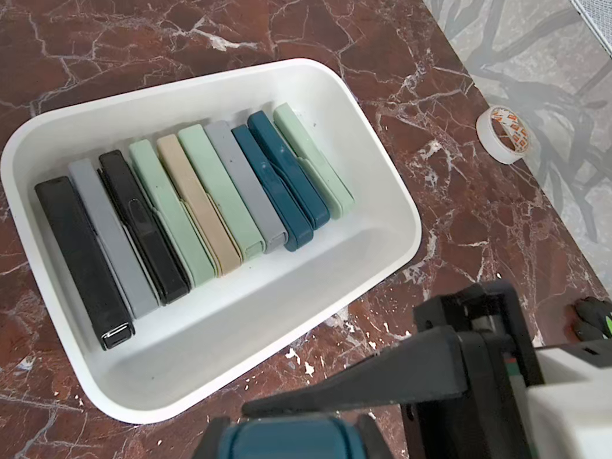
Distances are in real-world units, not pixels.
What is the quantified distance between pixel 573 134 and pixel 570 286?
23.8 cm

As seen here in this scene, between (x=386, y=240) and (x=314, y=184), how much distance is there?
10.3 cm

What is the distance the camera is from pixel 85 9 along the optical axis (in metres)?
0.436

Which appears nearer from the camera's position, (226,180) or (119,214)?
(119,214)

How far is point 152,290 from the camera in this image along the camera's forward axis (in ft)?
1.119

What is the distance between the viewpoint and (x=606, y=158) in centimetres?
63.9

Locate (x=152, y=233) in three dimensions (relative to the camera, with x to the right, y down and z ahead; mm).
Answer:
(-140, 3, 352)

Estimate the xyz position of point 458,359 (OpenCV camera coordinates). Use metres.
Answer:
(0.052, 0.041, 0.136)

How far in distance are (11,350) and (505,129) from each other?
2.315 feet

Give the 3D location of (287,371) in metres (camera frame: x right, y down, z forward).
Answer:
(-0.019, 0.133, 0.398)

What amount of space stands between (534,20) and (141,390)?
758 mm

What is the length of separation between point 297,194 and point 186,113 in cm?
14.1

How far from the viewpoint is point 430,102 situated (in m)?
0.634

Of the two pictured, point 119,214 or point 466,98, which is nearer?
point 119,214

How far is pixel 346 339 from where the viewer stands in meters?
0.436

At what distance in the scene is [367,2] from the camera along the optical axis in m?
0.655

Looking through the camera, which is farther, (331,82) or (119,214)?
(331,82)

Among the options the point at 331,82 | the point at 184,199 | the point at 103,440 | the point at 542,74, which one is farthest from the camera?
the point at 542,74

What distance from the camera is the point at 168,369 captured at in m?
0.346

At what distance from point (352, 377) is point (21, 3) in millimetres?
505

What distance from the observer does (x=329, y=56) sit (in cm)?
57.4

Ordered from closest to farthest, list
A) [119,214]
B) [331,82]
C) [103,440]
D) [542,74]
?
[103,440]
[119,214]
[331,82]
[542,74]

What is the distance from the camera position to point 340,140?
488 mm
